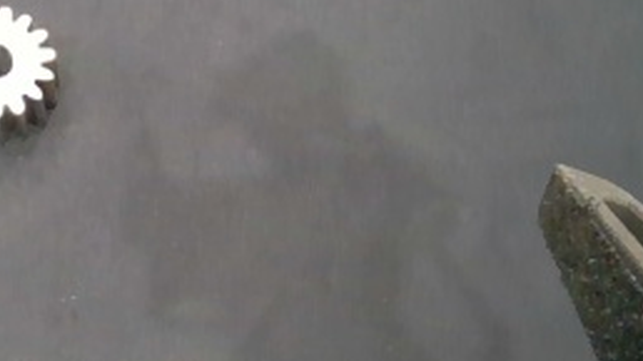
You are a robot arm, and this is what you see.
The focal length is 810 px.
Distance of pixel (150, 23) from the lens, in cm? 37.6 centimeters
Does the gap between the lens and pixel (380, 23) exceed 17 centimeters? yes
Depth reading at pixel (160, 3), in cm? 38.0 centimeters
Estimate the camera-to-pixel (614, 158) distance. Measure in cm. 41.6 centimeters
